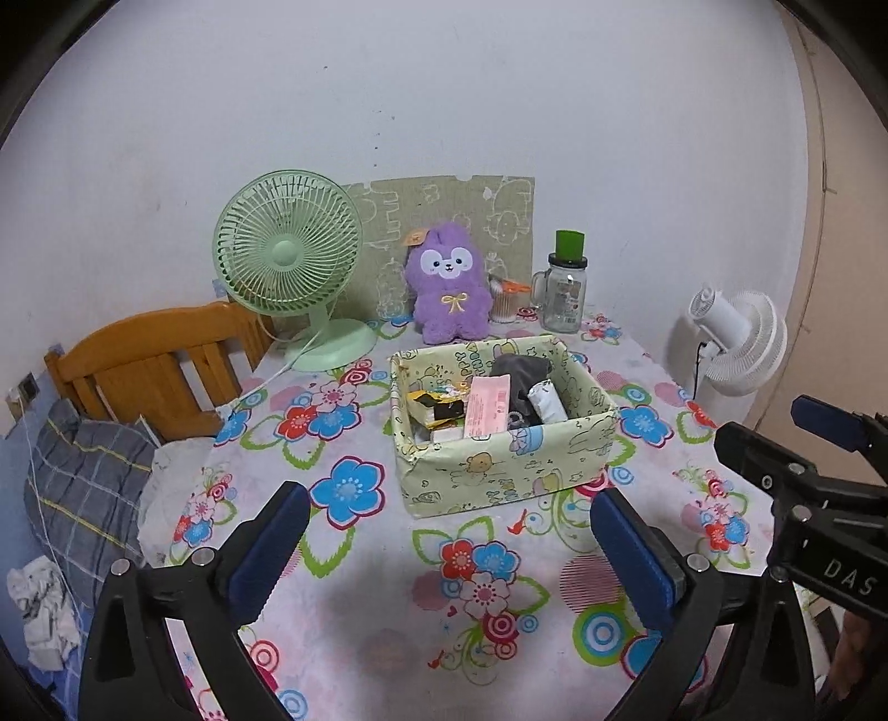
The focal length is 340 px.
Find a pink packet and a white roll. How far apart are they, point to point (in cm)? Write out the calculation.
Pink packet: pixel (488, 407), depth: about 32.5 cm
White roll: pixel (547, 402), depth: about 30.8 cm
Offset across the image: about 5.4 cm
Depth offset = 32.5 - 30.8 = 1.7 cm
Distance = sqrt(offset across the image^2 + depth offset^2) = sqrt(5.4^2 + 1.7^2) = 5.7 cm
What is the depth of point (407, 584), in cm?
25.4
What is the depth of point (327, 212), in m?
0.383
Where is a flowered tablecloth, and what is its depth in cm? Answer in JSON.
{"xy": [344, 599], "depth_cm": 24.0}
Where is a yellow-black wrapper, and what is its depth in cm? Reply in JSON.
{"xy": [435, 407], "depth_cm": 33.3}
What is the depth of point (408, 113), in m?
0.469
